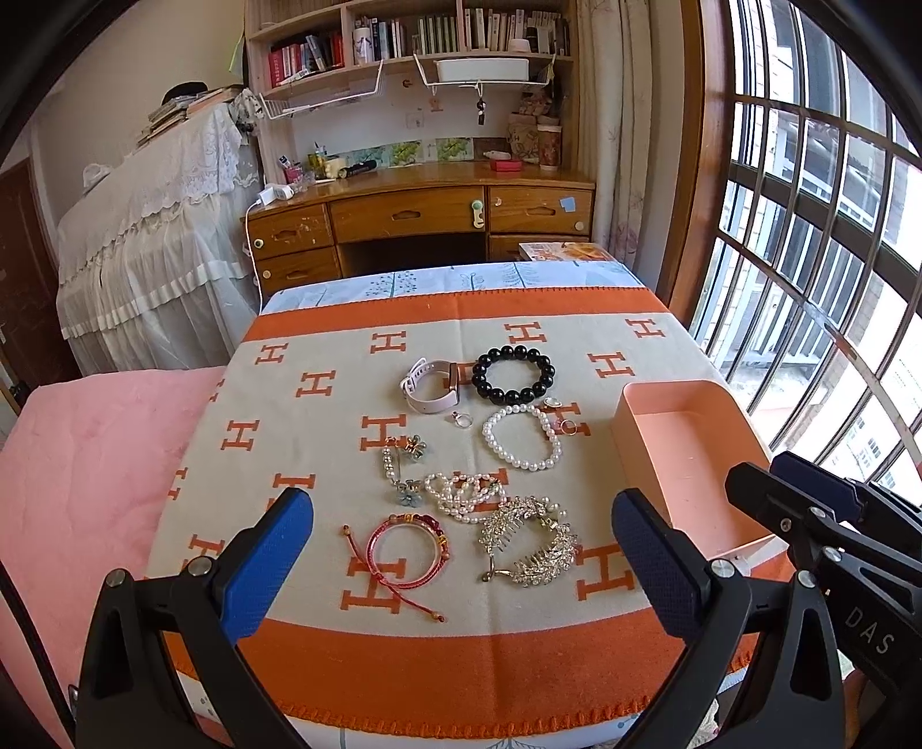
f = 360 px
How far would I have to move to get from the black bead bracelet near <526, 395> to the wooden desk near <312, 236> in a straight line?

Approximately 101.6cm.

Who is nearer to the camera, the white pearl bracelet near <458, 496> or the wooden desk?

The white pearl bracelet.

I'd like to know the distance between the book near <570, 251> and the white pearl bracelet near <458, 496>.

Approximately 81.9cm.

